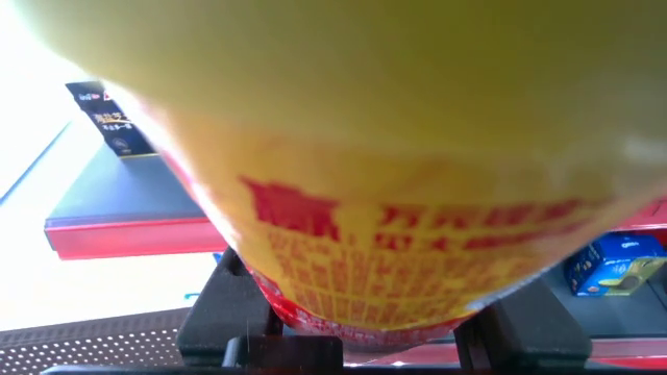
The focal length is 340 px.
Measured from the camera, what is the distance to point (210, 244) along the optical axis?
1.215 ft

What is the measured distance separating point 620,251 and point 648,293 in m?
0.138

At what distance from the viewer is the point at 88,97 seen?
14.86 inches

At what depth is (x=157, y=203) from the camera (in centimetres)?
37.2

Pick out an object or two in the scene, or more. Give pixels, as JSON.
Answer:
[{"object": "tub", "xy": [396, 188]}]

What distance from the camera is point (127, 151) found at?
1.393ft

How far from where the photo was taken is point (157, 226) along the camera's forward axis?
1.189 ft

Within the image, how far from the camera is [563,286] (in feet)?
2.140

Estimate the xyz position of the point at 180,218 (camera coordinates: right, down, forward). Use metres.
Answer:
(-0.161, 0.029, 0.358)

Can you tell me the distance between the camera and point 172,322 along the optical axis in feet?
1.144

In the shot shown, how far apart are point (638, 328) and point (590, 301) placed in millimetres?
72

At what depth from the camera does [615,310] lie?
1.987 ft

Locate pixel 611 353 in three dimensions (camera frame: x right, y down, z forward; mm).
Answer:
(465, 274, 567)

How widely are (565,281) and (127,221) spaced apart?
0.747 meters

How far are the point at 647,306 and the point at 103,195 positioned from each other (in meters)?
0.865
